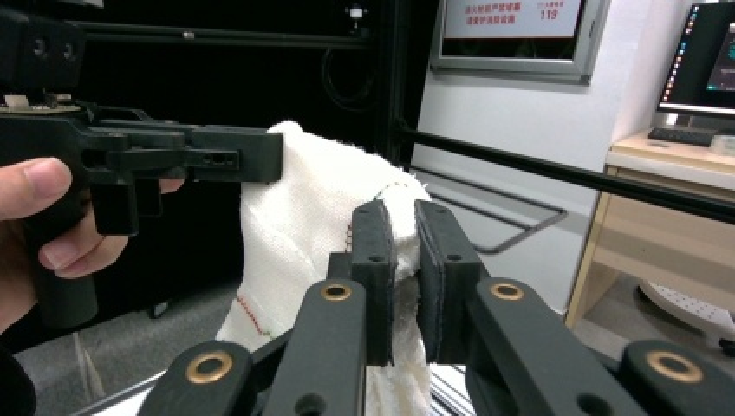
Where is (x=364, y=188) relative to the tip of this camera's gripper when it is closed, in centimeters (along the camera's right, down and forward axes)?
(-1.0, -1.4, 3.5)

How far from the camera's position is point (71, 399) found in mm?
1152

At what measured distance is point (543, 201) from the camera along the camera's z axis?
4.544ft

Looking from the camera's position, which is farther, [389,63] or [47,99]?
[389,63]

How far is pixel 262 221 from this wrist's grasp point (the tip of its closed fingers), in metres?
0.09

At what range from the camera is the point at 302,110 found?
1.42m

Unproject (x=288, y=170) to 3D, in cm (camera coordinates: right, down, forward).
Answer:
(-3.7, -1.8, 18.0)

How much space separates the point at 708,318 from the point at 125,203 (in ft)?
6.15

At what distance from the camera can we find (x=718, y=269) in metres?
1.08

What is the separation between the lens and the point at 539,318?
0.06 m

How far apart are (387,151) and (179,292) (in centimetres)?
99.6

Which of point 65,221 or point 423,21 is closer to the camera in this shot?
point 65,221

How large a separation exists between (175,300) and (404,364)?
1744 mm

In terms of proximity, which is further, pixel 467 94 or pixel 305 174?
pixel 467 94

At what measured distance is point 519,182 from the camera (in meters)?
1.45

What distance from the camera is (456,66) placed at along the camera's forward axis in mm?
1477

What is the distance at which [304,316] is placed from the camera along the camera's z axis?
63 mm

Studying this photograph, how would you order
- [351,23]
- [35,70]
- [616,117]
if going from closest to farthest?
[35,70], [616,117], [351,23]

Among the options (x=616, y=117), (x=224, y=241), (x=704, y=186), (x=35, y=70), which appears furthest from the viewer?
(x=224, y=241)

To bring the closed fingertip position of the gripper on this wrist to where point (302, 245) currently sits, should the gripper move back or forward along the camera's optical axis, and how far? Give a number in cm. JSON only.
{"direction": "forward", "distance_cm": 6.2}

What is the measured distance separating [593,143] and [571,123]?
0.10m

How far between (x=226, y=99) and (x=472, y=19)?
3.034 feet

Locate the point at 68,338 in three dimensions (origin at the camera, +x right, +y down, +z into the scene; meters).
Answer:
(-1.092, 0.480, 1.369)

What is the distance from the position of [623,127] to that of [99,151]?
1.43 metres

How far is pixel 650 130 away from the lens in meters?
1.28

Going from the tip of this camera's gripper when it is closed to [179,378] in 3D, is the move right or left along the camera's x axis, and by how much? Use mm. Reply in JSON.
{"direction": "left", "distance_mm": 35}

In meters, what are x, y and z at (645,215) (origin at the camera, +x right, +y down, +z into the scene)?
(0.884, 0.025, 1.184)
